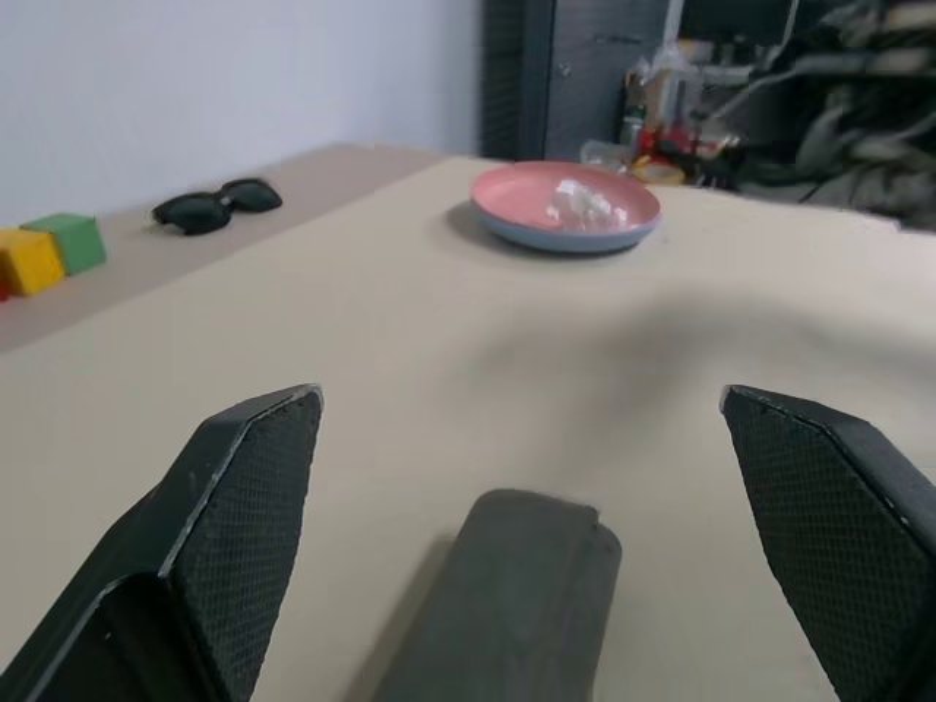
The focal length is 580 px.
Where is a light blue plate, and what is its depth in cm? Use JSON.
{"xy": [565, 243], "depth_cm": 51.6}
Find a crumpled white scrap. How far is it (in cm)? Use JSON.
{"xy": [585, 198], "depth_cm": 63.3}
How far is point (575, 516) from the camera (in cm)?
22.1
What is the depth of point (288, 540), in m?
0.085
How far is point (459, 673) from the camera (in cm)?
17.5
